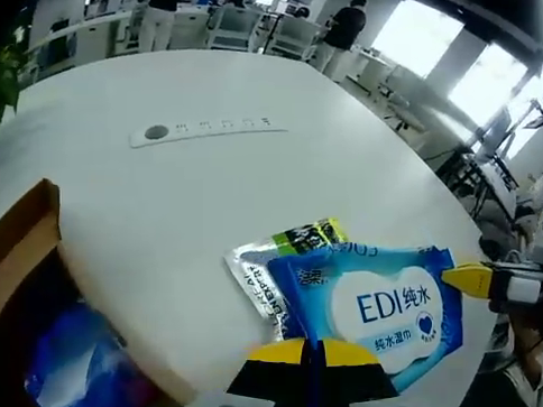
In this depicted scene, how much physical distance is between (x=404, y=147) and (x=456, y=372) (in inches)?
24.47

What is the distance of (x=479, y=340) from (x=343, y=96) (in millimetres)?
804

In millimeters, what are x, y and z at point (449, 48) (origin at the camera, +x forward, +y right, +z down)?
(2392, 2647, -2677)

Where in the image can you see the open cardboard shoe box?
(1, 262)

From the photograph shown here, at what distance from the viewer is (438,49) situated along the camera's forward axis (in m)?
2.567

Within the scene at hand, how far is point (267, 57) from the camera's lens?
83.5 centimetres

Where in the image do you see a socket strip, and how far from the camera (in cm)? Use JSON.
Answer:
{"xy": [199, 130], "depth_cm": 38.2}

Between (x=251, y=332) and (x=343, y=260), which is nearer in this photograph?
(x=343, y=260)

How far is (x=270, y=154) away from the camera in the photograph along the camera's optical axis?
387mm

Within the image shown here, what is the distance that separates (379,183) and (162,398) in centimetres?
47.9

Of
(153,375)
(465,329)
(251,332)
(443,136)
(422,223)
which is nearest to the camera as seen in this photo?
(153,375)

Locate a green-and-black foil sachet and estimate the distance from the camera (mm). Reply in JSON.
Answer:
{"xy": [298, 240], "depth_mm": 281}

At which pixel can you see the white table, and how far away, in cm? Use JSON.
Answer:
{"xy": [169, 195], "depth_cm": 27.9}

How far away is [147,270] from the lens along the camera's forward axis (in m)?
0.211

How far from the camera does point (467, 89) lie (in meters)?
2.409

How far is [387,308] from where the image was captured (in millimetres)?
118

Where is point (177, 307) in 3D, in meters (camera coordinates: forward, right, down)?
(0.196, -0.092, 0.094)

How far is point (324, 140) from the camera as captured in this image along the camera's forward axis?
0.475 meters

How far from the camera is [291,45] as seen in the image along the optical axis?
2.483 metres

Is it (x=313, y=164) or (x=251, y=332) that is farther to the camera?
(x=313, y=164)

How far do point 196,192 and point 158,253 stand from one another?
0.318ft
